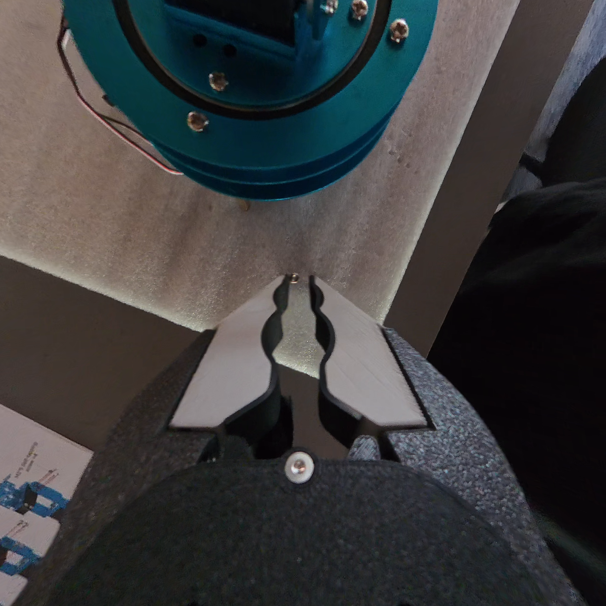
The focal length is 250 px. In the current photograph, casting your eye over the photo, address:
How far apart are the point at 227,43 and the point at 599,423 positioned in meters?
0.258

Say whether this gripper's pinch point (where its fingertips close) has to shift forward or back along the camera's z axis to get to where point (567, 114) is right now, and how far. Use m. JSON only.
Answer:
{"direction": "forward", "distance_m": 0.679}

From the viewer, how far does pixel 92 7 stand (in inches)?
3.11

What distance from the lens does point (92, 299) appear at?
0.157m

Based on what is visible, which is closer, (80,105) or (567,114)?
(80,105)

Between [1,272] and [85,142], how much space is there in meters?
0.094

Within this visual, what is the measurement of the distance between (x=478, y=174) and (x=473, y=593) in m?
0.194

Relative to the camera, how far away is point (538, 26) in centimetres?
15.8

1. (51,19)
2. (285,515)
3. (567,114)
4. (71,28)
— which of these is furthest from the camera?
(567,114)

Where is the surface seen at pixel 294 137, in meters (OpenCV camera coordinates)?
(-0.003, -0.054, 0.083)

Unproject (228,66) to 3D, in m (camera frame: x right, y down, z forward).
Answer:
(-0.024, -0.076, 0.081)

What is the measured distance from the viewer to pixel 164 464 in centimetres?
5.6

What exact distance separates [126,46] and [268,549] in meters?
0.136

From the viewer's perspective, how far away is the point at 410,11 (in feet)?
0.274

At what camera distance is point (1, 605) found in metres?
0.158

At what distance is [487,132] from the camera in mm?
159

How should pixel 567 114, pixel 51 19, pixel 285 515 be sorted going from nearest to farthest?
pixel 285 515
pixel 51 19
pixel 567 114

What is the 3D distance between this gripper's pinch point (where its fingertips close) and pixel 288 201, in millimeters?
49

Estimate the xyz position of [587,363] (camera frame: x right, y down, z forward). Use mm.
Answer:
(172, 36, 153)

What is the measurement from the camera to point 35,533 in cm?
15.9

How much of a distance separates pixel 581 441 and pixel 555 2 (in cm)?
27.1

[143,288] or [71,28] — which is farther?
[143,288]

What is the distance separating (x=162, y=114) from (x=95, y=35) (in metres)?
0.030

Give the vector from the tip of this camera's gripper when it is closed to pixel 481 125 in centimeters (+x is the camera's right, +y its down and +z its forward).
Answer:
(11.2, -9.7, 0.6)

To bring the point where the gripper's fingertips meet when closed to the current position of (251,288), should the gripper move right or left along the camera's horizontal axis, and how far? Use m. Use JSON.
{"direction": "left", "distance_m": 0.032}

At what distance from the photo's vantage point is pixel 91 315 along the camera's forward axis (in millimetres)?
157

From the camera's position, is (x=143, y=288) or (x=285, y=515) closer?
(x=285, y=515)
